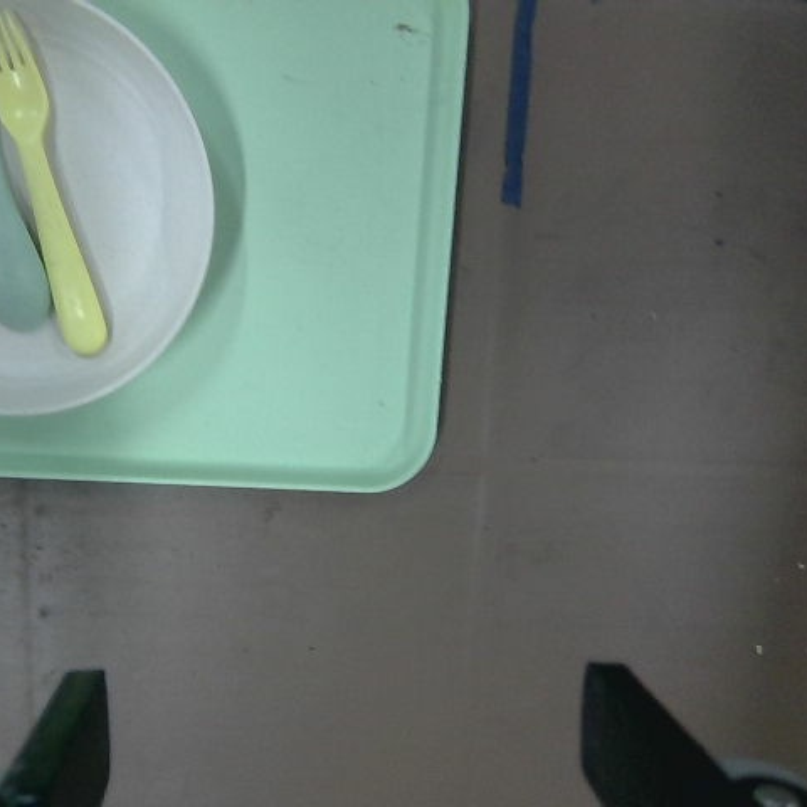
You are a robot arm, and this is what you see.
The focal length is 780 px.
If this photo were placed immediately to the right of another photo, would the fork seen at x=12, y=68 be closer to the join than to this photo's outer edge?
yes
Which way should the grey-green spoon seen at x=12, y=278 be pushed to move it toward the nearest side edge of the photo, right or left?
left
